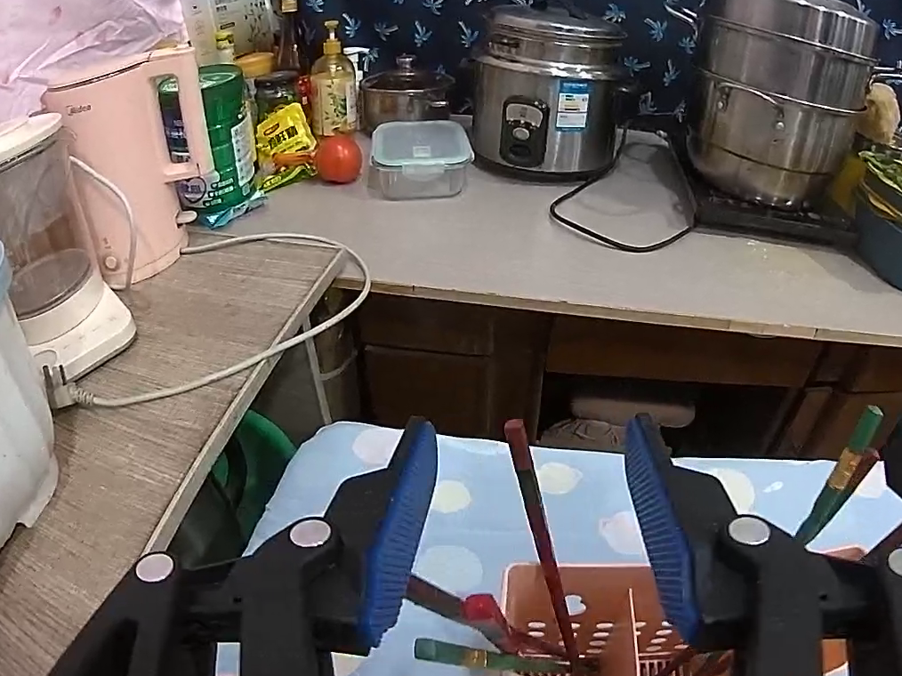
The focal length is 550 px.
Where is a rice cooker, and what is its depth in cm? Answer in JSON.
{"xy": [549, 66], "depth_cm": 76.1}
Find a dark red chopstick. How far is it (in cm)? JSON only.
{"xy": [514, 431], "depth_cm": 20.4}
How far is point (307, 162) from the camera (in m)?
0.799
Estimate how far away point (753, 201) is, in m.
0.765
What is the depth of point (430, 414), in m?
0.882
